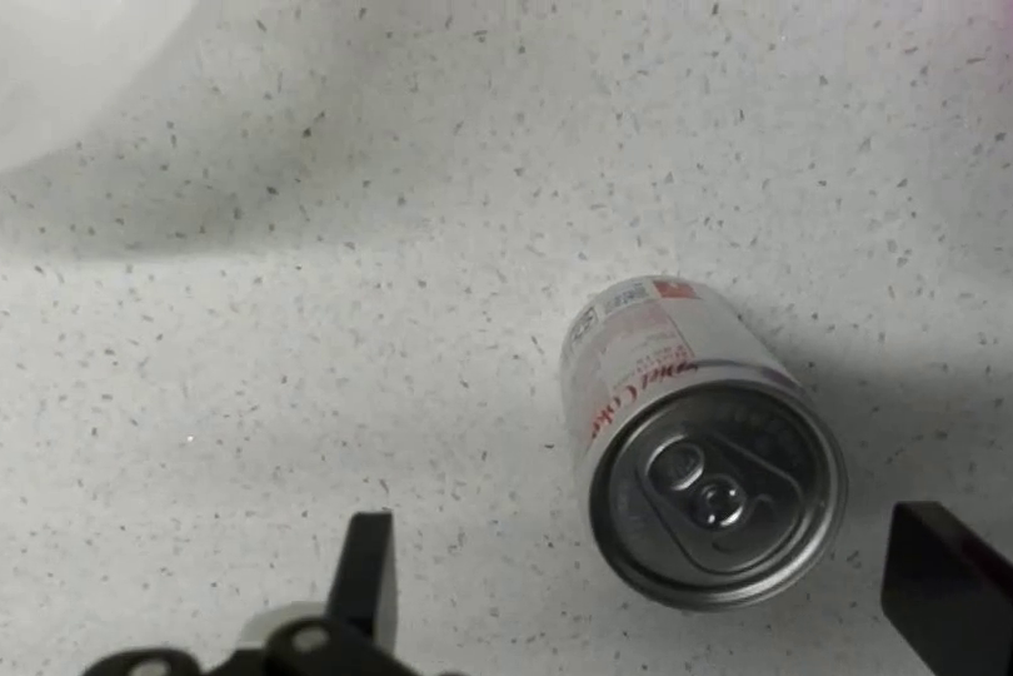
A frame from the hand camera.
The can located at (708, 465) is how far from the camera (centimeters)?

18.4 centimeters

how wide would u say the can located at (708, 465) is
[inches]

1.9 inches

